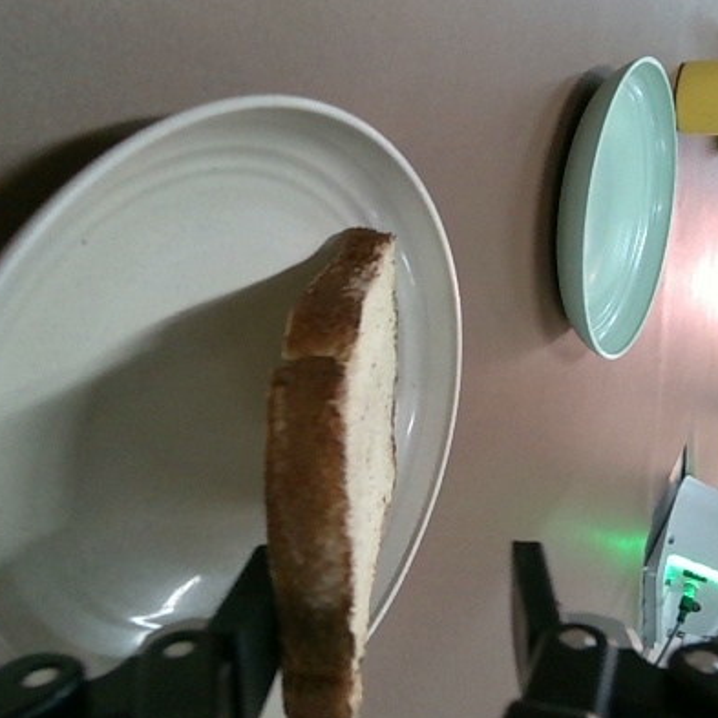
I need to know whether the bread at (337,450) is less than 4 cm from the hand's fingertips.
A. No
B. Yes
A. No

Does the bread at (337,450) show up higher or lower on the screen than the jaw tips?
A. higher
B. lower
A. higher

